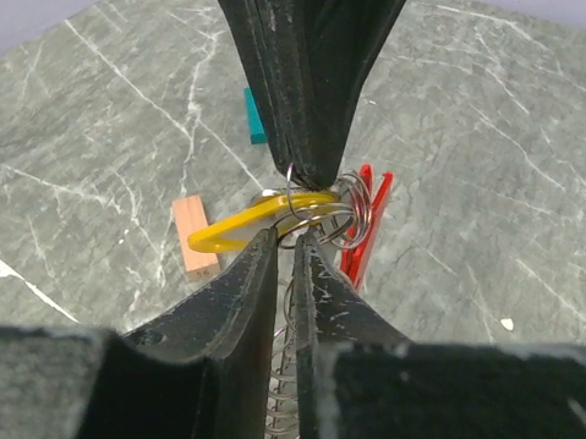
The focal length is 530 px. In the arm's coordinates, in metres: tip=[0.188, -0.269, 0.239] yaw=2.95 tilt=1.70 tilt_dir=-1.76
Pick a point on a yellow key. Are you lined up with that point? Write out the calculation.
Yellow key: at (262, 221)
Where the gripper would land if lowered straight down: (286, 241)
Offset right in the image ≈ -0.006 m
Offset up in the image ≈ 0.001 m
Image right, in the arm's axes = (cos(yaw), sin(yaw)) = (cos(2.95), sin(2.95)) = (-0.982, 0.190)
Image up, in the arm's axes = (-sin(yaw), cos(yaw)) = (-0.190, -0.982)
Move = offset right × image right + offset up × image up = -0.006 × (-0.982, 0.190) + 0.001 × (-0.190, -0.982) = (0.006, -0.002) m
Goal = tip + move = (0.188, -0.269) + (0.006, -0.002) = (0.194, -0.271) m
Length of the move = √(0.006² + (-0.002)²) = 0.006 m
Lined up (within 0.02 m)? 0.006 < 0.02, so yes
